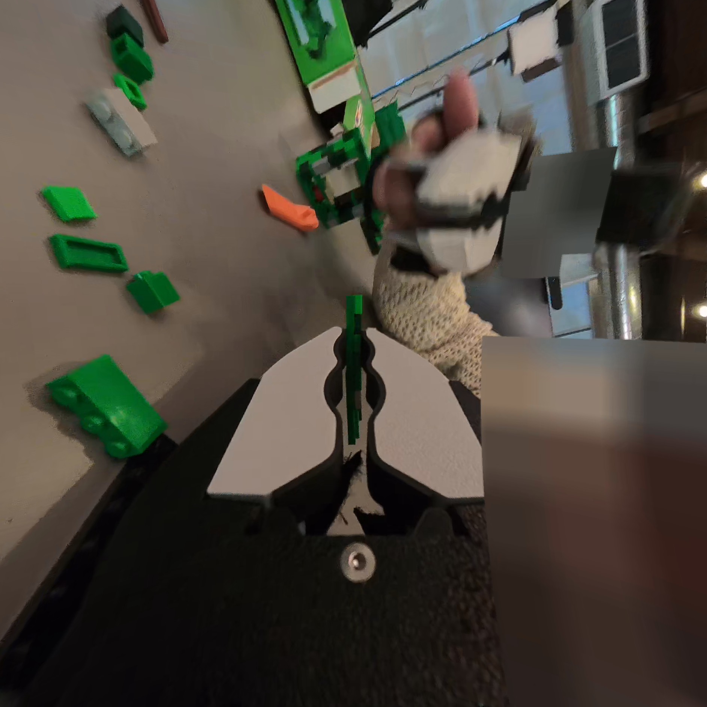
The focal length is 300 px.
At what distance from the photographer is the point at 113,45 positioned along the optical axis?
0.108m

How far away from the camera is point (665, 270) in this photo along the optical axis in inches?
125.98

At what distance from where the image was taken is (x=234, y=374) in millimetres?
126

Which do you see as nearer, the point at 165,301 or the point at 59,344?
the point at 59,344

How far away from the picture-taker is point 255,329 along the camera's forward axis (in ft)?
0.489

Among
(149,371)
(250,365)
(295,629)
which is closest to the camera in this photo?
(295,629)

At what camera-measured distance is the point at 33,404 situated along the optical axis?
64mm

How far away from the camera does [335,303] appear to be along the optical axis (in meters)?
0.283

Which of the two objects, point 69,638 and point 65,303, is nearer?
point 69,638

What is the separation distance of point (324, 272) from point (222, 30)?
17.5 centimetres

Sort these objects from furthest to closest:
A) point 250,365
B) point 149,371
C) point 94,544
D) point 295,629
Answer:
point 250,365, point 149,371, point 94,544, point 295,629

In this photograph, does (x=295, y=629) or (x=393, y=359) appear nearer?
(x=295, y=629)

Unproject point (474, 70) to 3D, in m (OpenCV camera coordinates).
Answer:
(0.686, -1.604, 1.697)

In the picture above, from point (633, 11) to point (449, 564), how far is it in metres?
4.232

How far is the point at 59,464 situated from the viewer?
0.215ft

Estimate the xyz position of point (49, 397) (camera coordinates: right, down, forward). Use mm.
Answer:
(-67, 10, 67)

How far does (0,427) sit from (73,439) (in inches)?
0.48

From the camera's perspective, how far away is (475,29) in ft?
10.540

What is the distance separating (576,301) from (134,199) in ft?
16.788

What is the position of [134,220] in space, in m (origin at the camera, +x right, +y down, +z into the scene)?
(-0.072, -0.044, 0.100)

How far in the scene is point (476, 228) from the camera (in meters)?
0.143

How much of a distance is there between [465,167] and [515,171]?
72mm

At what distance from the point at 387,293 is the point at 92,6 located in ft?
0.879
